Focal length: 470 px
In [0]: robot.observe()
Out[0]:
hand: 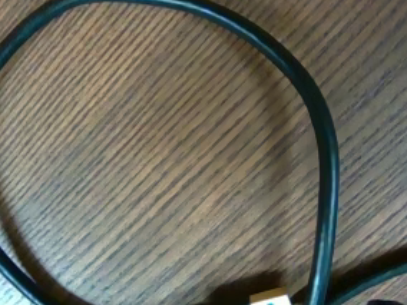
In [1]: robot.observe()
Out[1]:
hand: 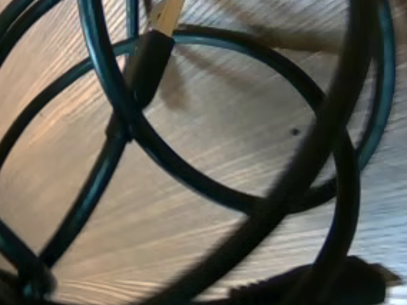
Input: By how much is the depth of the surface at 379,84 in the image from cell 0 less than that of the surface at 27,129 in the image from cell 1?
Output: 203 mm
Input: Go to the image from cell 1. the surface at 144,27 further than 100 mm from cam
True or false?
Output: True
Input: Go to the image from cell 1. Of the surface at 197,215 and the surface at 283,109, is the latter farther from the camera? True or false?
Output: False
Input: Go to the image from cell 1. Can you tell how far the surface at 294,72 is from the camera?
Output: 161 mm
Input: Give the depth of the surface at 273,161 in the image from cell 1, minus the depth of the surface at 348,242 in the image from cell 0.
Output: 38 mm
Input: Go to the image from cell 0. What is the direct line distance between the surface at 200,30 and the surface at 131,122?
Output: 38 mm
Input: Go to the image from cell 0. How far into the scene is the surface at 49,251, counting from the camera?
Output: 160 mm
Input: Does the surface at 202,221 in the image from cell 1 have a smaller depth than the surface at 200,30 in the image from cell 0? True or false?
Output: False
